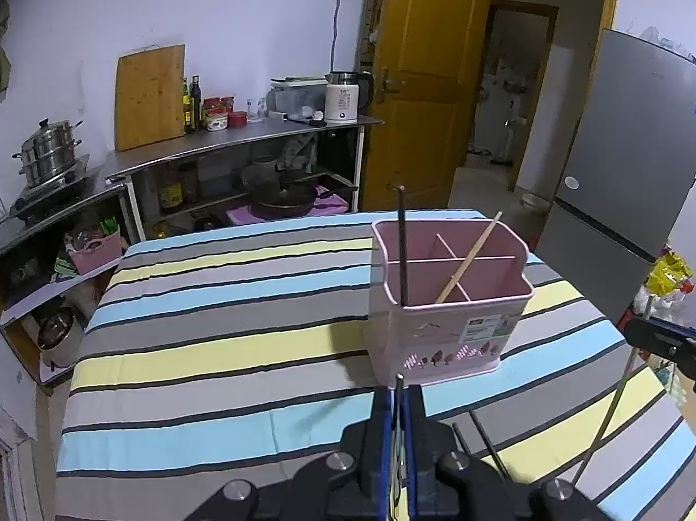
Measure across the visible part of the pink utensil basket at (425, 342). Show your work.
Actual size ~ 16.9 cm
Edges: (448, 220), (449, 380)
Apparent size = sqrt((449 - 448)**2 + (380 - 220)**2) = 160 px
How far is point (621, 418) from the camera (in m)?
0.325
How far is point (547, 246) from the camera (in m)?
1.290
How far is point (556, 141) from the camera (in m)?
2.484
